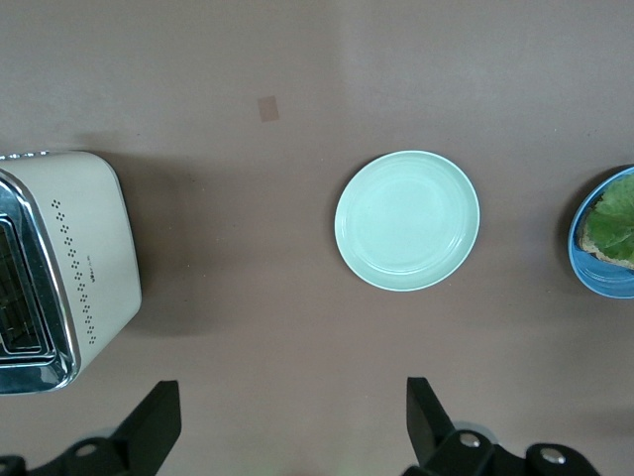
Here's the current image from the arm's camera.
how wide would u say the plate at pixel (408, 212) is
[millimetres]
201 mm
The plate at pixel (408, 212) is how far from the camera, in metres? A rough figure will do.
0.54 m
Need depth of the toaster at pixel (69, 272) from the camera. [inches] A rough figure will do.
16 in
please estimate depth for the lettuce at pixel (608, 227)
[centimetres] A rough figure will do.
53 cm
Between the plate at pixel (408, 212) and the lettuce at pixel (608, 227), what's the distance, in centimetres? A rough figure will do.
28 cm
